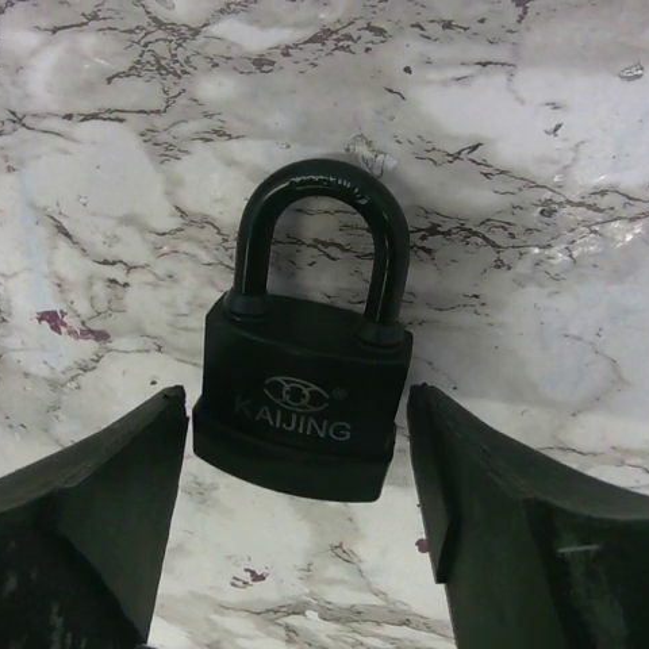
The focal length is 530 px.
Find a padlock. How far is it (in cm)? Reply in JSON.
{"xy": [304, 377], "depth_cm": 13.0}
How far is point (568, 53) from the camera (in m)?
0.11
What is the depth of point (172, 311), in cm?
16.0
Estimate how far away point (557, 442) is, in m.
0.16
